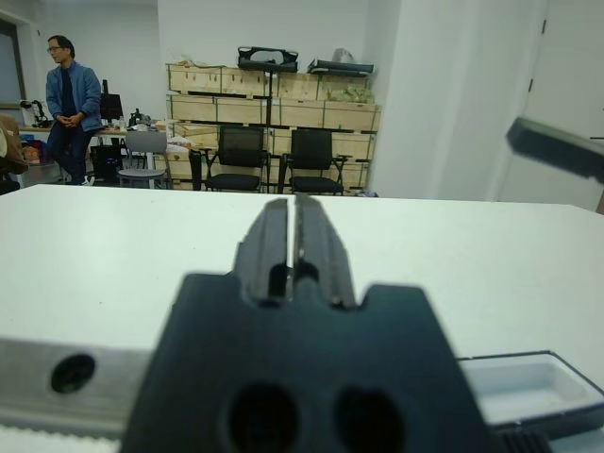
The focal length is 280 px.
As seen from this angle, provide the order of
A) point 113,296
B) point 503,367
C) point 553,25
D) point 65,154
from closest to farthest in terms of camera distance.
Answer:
point 503,367 < point 113,296 < point 553,25 < point 65,154

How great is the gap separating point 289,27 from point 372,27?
717 millimetres

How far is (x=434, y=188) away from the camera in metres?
2.345

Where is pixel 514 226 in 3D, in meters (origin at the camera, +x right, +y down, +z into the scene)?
(0.464, -0.004, 0.560)

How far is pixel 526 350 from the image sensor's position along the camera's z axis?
0.747ft

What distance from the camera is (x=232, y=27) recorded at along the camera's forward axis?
7.997 feet

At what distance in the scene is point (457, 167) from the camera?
2273 mm

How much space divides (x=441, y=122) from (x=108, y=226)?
2445 mm

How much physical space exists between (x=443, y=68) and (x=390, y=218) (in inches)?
83.63

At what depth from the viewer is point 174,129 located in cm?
217.7

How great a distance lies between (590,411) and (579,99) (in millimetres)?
2292

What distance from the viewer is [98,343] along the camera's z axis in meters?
0.200

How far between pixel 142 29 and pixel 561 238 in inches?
151.74

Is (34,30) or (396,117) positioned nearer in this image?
(396,117)

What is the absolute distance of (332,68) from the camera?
2143 millimetres

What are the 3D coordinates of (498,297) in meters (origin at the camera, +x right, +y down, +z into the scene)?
(0.234, 0.077, 0.304)

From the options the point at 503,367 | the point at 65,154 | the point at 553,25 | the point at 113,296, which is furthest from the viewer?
the point at 65,154

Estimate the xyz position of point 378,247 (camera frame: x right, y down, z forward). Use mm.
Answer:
(136, 29, 406)

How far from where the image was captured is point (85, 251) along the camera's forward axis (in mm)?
324

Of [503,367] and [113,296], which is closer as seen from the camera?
[503,367]

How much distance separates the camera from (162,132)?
2190 mm

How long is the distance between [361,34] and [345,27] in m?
0.156

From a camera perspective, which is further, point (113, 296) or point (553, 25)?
point (553, 25)
